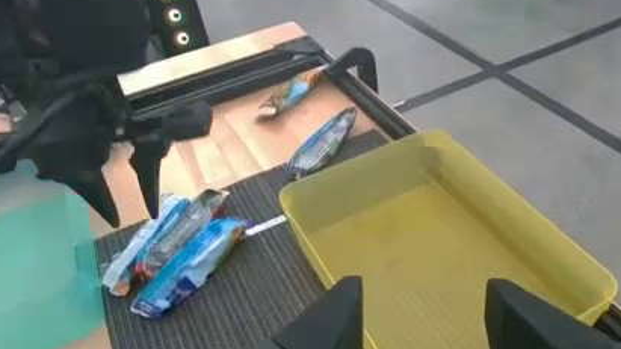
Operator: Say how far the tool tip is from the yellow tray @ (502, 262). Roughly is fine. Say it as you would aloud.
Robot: fifteen inches
